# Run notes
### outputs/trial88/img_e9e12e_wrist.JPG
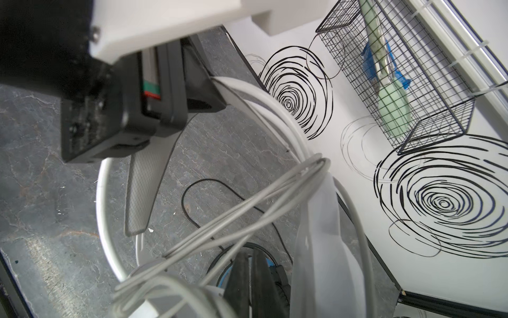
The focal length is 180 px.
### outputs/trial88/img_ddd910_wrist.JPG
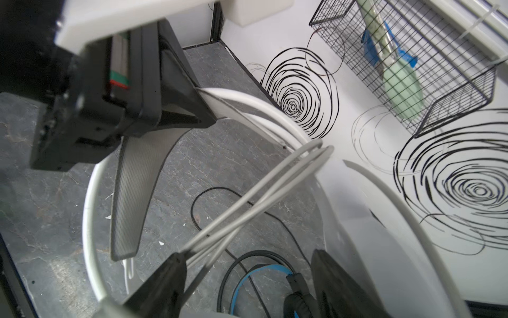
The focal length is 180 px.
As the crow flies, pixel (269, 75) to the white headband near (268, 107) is 615 millimetres.
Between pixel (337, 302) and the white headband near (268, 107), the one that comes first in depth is pixel (337, 302).
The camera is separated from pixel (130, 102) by 71 millimetres.
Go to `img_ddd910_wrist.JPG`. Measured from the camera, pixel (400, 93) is 279 millimetres away.
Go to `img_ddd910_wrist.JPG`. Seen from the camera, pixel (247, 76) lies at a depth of 679 millimetres.
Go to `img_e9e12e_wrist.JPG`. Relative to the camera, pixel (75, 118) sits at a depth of 85 millimetres.
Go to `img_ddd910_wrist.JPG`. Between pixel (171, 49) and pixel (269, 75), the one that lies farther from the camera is pixel (269, 75).
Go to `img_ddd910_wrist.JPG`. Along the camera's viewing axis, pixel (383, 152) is 511 millimetres out.
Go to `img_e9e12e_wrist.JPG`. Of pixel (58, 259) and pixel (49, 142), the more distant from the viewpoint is pixel (49, 142).
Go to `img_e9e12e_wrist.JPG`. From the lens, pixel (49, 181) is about 340 millimetres away.
